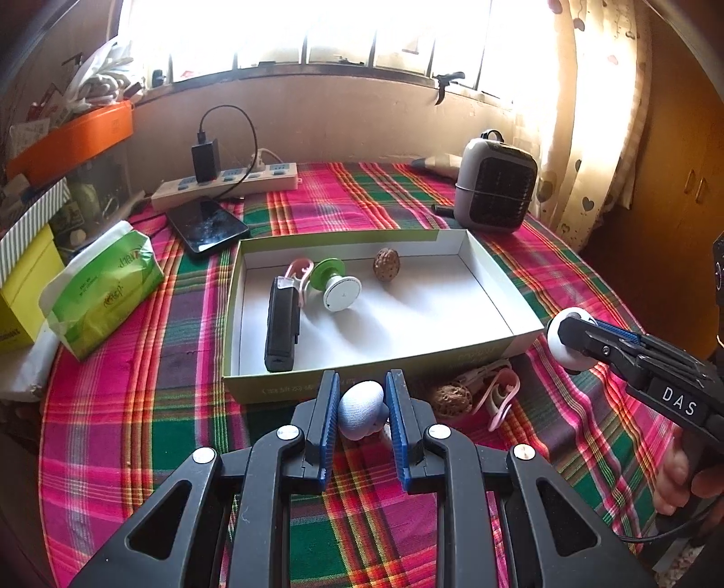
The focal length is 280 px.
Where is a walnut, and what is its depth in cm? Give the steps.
Position in the image: (385, 266)
Endpoints: (386, 248), (386, 281)
Span in pixels = 281 - 248 = 33 px
Physical span: about 3.1 cm
Distance from the camera = focal length * physical span / span in pixels = 280 * 3.1 / 33 = 26.3 cm
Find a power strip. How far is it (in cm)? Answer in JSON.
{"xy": [280, 176], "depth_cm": 38.8}
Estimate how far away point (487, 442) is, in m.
0.163
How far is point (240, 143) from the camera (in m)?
0.458
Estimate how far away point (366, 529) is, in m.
0.122
